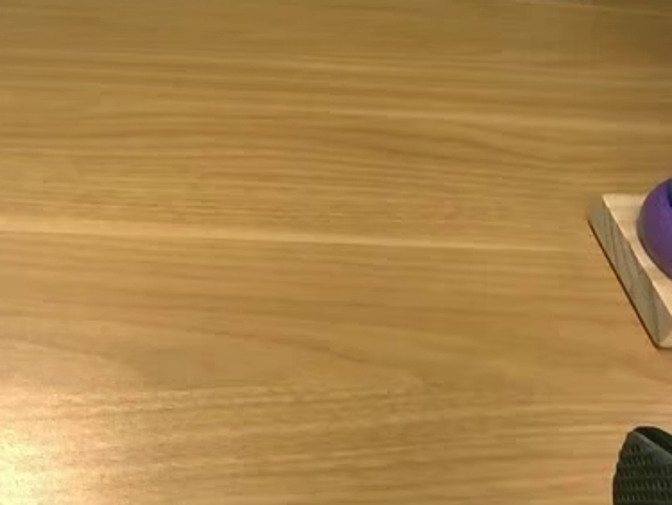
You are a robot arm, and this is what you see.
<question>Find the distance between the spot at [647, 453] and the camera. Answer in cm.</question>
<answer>8.0 cm</answer>
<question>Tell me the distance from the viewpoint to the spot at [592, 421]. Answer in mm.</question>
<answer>270 mm</answer>
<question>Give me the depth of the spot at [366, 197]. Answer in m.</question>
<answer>0.345 m</answer>
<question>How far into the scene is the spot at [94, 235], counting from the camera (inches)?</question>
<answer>11.6 in</answer>
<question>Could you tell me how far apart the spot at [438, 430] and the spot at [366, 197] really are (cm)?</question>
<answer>12.9 cm</answer>
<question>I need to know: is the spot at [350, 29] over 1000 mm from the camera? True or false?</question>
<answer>False</answer>
